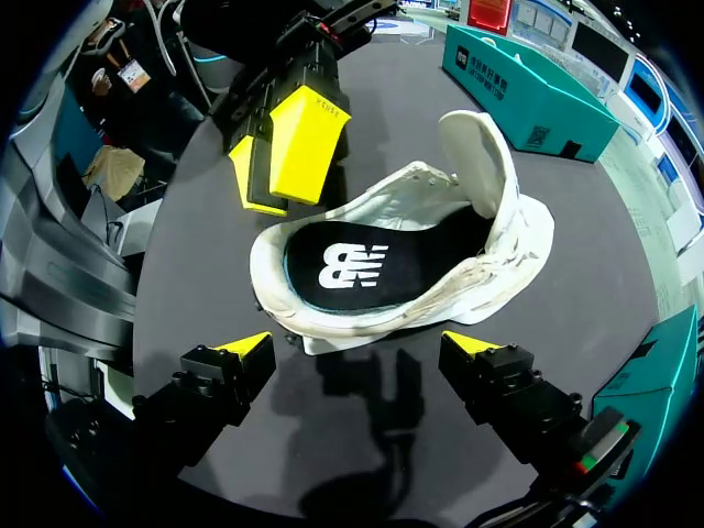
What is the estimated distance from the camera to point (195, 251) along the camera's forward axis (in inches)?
9.86

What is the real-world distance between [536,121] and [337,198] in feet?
1.088

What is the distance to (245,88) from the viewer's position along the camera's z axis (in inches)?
4.23

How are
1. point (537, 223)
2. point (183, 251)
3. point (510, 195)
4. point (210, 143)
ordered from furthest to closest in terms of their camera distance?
point (210, 143)
point (183, 251)
point (537, 223)
point (510, 195)

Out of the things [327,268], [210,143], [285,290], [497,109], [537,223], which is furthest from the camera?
[210,143]

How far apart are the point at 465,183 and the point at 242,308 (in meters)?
0.232

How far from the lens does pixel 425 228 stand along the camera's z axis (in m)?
0.183

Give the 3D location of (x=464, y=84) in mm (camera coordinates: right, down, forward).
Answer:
(242, -379, 380)

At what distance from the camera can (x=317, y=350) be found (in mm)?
197

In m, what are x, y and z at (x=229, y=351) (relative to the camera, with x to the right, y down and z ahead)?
(-0.049, 0.038, 0.075)

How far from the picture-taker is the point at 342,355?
0.196m

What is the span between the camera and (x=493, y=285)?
160 millimetres

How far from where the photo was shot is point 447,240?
179mm

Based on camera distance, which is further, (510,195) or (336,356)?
(336,356)

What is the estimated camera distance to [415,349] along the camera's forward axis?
19.4 cm

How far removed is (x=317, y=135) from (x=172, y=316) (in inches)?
11.14

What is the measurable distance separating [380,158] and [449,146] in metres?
0.187

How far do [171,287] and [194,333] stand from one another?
7.8cm

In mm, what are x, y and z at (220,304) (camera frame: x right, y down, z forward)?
(-150, 56, 221)

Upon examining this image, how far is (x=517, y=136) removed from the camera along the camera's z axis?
0.930 feet

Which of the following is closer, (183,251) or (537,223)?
(537,223)

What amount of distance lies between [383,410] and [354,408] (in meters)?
0.026
